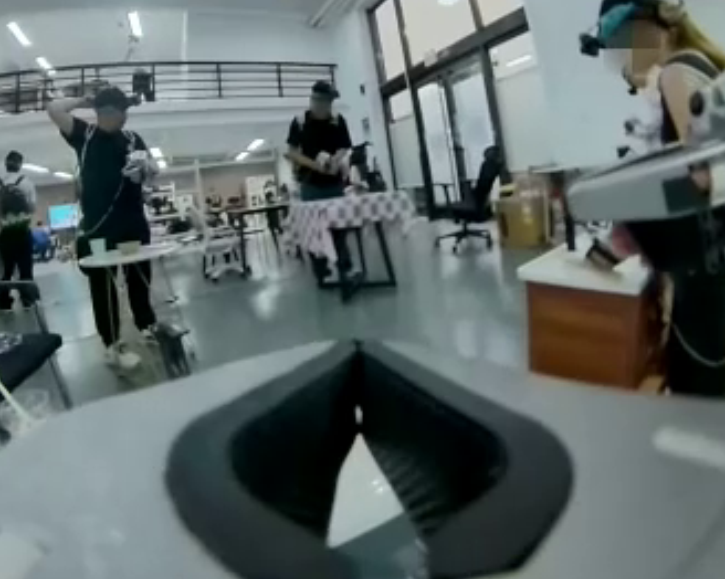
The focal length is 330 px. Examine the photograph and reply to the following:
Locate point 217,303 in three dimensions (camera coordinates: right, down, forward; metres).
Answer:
(-1.280, 0.174, 2.918)

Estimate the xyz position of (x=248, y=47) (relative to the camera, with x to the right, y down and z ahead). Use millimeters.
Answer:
(-2367, -4794, 5311)

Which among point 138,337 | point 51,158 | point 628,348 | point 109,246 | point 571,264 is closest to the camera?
point 628,348

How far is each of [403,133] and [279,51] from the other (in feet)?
10.599

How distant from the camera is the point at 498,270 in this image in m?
2.890

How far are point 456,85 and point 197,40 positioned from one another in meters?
5.190

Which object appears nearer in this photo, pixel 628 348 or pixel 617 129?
pixel 628 348

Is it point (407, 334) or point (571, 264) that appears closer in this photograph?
point (571, 264)

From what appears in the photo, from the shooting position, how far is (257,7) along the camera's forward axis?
4952mm

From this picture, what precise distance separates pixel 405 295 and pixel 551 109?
8.789ft

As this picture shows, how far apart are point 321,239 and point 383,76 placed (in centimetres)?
499.3

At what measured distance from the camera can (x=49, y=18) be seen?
337.9 cm

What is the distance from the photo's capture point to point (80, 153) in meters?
1.547

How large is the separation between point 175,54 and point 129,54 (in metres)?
0.992

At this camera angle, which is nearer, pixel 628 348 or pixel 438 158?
pixel 628 348

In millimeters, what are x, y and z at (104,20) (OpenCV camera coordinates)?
(-5157, -4814, 3989)

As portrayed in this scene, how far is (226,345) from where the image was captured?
2.128 m

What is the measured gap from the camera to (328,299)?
110.70 inches

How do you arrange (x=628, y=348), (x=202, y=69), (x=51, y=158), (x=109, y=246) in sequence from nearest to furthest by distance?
(x=628, y=348)
(x=109, y=246)
(x=51, y=158)
(x=202, y=69)

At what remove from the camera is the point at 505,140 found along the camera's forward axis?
4.124m

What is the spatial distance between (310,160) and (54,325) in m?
2.766

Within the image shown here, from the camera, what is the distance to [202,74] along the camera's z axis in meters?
5.119

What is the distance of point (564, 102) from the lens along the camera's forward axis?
9.582 ft
